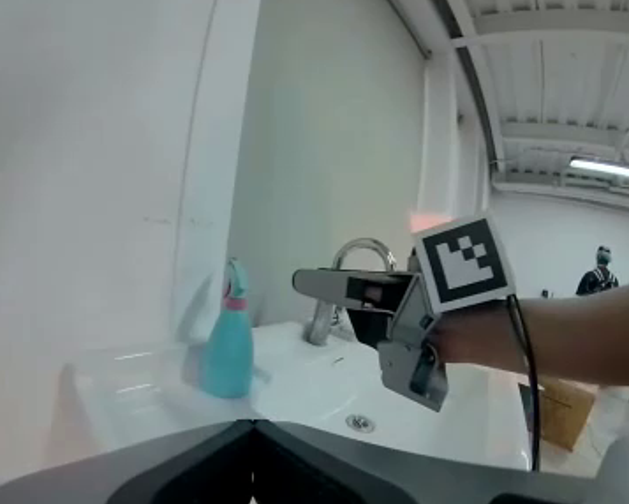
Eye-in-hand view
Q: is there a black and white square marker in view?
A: Yes, there's a black and white square marker by the arm.
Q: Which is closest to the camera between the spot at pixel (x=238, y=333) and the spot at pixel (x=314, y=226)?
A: the spot at pixel (x=238, y=333)
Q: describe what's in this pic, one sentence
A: A person's arm with a grey gripper-like device and a square marker reaches over a white sink with a chrome faucet and a teal spray bottle.
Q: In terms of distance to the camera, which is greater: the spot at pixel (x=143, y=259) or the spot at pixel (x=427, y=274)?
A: the spot at pixel (x=143, y=259)
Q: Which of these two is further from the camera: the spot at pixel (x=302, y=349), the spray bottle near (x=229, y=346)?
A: the spot at pixel (x=302, y=349)
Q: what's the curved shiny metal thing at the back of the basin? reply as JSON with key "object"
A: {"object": "faucet"}
